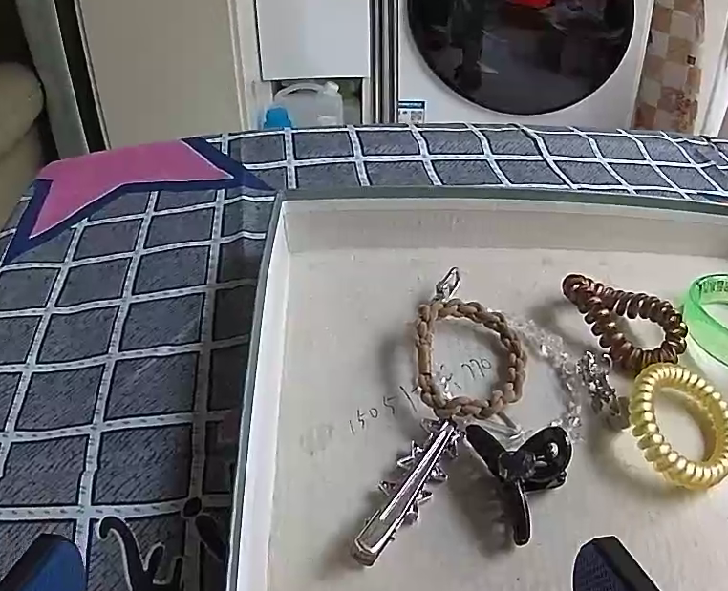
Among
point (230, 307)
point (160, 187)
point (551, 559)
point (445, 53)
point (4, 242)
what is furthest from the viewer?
point (445, 53)

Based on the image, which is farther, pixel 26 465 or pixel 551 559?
pixel 26 465

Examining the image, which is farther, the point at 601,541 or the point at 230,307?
the point at 230,307

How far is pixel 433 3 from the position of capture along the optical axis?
1099 mm

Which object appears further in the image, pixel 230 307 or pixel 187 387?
pixel 230 307

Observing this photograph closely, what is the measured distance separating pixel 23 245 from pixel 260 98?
1.001 m

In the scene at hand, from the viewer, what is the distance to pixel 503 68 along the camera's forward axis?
1.192m

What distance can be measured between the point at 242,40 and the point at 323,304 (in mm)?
835

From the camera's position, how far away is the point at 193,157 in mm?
376

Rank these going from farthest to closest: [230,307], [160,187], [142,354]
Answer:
1. [160,187]
2. [230,307]
3. [142,354]

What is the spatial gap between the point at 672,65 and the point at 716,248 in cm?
120.3

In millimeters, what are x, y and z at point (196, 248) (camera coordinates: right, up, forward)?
(-87, 26, 300)

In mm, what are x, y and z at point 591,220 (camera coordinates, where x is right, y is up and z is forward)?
(117, 41, 286)

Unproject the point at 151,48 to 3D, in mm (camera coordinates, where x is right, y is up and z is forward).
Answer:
(-340, 419, 872)

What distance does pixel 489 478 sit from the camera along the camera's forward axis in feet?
0.625

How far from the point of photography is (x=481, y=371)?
0.748ft

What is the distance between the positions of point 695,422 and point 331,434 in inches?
5.73

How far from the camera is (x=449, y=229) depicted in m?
0.286

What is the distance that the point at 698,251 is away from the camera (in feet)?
0.978

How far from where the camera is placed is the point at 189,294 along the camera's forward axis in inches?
10.67

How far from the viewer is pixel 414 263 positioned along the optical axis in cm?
28.2

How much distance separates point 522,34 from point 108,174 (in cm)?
103.8

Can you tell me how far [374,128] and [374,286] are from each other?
17.2 centimetres
